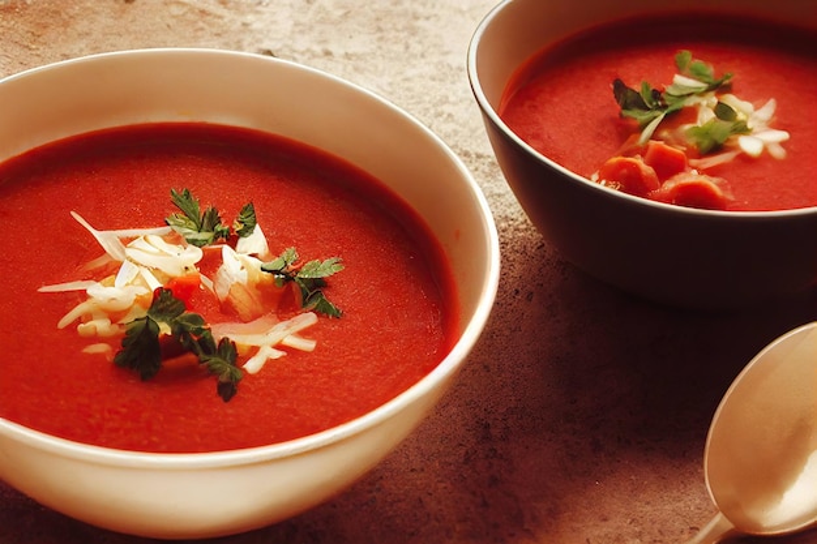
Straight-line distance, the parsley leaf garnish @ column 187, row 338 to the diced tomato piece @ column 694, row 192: 165 millimeters.
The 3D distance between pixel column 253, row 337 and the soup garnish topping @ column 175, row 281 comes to 29 millimeters.
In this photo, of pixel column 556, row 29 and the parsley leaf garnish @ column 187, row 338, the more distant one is pixel column 556, row 29.
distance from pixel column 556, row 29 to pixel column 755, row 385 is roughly 188 millimeters
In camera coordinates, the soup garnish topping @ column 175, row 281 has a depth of 428 millimeters.
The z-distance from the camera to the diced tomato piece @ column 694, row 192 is 476 millimeters.
